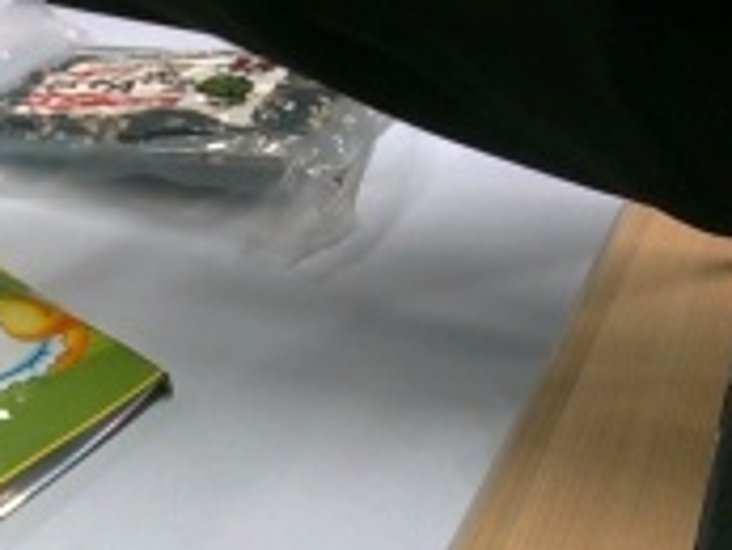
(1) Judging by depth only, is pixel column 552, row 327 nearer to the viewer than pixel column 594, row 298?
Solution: yes
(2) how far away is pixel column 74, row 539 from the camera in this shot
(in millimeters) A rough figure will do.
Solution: 220 mm
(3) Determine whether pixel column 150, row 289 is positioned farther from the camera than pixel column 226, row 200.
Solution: no
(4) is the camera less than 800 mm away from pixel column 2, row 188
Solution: yes
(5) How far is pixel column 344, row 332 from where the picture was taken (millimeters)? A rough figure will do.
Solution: 319 mm
